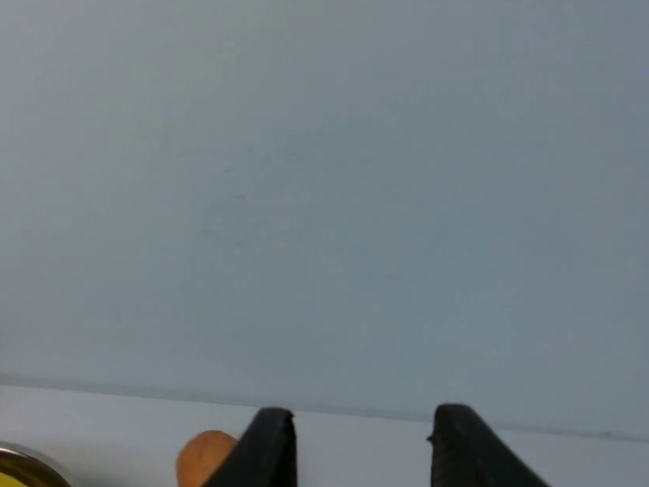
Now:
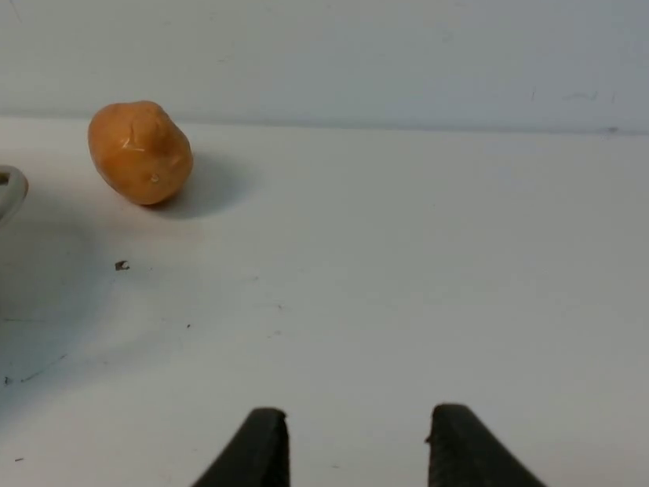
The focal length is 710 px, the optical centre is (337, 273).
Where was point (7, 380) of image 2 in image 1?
out of view
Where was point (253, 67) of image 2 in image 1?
[311, 378]
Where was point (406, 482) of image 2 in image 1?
out of view
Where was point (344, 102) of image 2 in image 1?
[384, 405]
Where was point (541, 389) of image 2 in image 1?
out of view
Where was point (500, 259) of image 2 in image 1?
out of view
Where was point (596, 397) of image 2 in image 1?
out of view
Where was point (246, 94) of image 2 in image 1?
[304, 394]
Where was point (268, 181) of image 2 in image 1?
out of view
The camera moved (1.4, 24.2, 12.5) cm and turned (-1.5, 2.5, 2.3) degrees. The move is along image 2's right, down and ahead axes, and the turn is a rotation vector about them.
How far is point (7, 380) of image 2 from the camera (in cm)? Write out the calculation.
Match in image 1: out of view, so can't triangulate
Estimated depth ≈ 34.7 cm
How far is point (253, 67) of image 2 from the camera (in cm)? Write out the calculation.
Match in image 1: (311, 378)
Lens distortion: small
With the camera's turn undone = (311, 378) rotated by (1.5, -2.5, -2.3) degrees = (284, 361)
Disparity in y = 361 - 67 = 294 px
Pixels from centre = 361 - 273 = 88 px
Depth = (focal length · move down - pixels from centre · move ahead) / disparity = (710 · 24.2 - 88 · 12.5) / 294 = (17182 - 1100) / 294 = 16082 / 294 = 54.7 cm
